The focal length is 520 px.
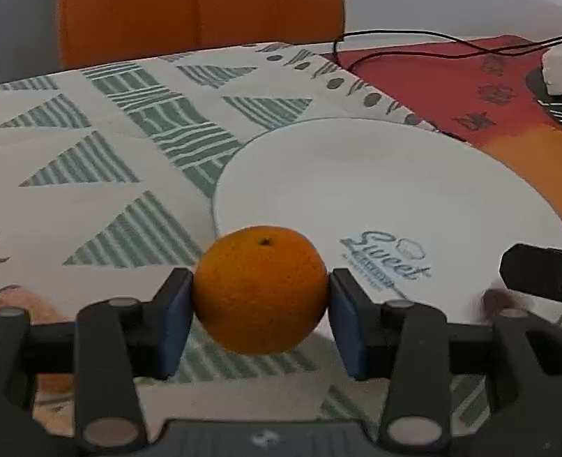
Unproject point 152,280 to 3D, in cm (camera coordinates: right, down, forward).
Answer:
(-6.7, 2.8, 26.4)

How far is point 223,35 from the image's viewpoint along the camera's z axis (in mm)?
779

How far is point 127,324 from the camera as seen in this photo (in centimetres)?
10.1

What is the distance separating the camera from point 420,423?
66mm

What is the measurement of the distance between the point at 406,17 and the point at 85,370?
1.089 meters

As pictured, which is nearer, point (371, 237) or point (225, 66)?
point (371, 237)

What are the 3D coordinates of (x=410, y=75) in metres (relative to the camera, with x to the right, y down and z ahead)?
(0.148, -0.170, 0.557)

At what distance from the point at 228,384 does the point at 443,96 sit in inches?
16.19

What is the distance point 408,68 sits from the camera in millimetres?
572

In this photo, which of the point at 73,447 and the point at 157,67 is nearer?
the point at 73,447

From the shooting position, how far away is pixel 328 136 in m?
0.340

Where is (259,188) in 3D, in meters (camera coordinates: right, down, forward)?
(-0.012, -0.023, 0.297)

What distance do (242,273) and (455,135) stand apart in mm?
357

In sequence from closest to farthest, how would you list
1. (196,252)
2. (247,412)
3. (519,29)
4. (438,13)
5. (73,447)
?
(73,447)
(247,412)
(196,252)
(519,29)
(438,13)

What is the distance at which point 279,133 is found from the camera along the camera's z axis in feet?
1.065

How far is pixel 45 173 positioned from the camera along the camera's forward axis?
12.62 inches

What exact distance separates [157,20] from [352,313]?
0.687 m

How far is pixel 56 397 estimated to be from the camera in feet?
0.666

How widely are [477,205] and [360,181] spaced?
80 mm

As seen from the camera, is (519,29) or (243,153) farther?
(519,29)

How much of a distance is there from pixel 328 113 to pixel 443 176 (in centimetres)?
13.7

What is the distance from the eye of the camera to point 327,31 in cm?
79.4

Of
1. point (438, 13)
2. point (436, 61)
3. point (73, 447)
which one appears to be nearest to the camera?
point (73, 447)
